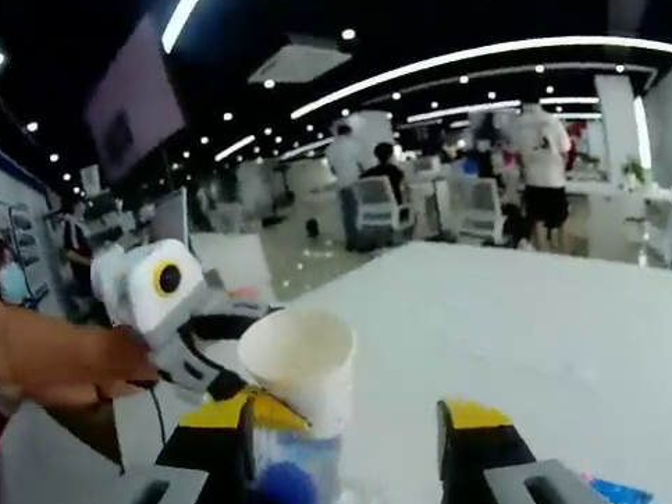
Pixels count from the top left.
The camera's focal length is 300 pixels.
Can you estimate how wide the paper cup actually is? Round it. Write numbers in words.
eight centimetres
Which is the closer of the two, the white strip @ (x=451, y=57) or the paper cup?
the paper cup
